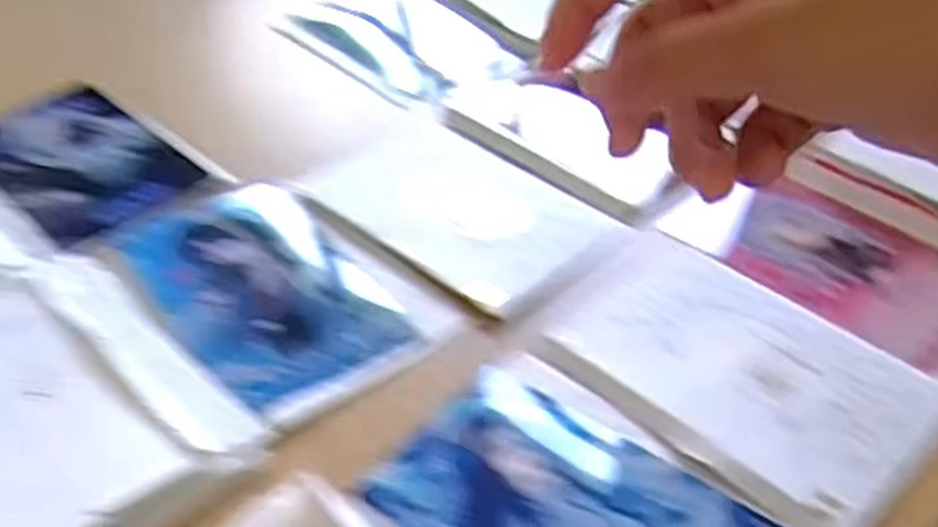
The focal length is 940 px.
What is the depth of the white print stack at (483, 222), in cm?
59.3
